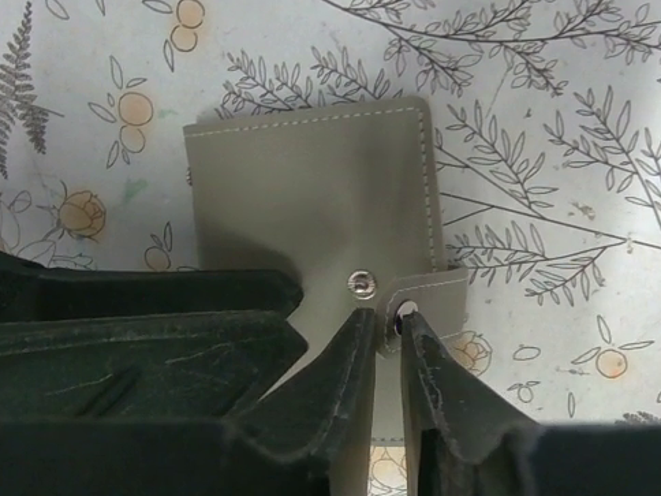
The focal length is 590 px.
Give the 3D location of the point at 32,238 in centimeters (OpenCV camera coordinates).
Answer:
(-10.8, -0.3, 22.7)

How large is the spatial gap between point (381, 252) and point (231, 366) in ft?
0.197

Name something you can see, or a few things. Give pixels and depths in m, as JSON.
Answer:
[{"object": "card holder", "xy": [318, 198], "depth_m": 0.177}]

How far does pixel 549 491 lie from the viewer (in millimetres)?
33

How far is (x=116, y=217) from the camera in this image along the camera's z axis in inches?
8.40

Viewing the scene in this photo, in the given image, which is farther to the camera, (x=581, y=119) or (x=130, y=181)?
(x=130, y=181)

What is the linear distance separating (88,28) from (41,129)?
4.0cm

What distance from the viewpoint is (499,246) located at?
175 mm

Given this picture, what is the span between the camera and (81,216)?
0.218m

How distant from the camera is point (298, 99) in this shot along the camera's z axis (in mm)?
184

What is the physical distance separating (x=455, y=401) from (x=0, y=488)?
6.5 cm

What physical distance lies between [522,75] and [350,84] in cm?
5.1

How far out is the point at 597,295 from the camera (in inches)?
6.66

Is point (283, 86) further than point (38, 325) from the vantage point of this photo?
Yes

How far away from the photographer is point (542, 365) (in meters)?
0.179

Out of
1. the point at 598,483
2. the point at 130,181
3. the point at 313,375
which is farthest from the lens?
the point at 130,181

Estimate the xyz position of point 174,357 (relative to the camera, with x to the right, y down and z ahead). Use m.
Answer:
(-0.033, 0.024, 0.132)

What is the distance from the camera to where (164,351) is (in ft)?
0.431
